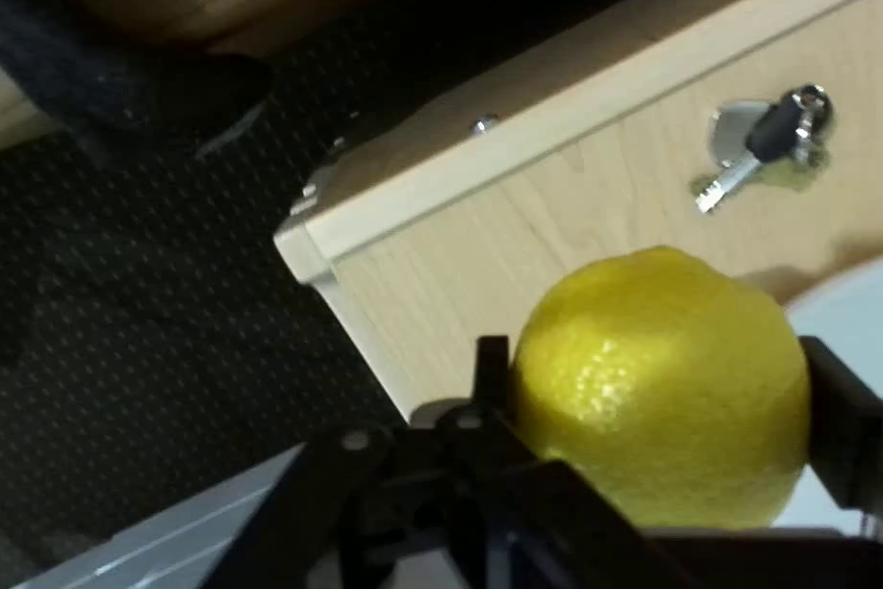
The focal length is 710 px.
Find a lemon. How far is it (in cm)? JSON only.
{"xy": [661, 373], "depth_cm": 13.3}
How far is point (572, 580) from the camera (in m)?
0.080
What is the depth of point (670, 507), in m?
0.134
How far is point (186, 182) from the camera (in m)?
1.016
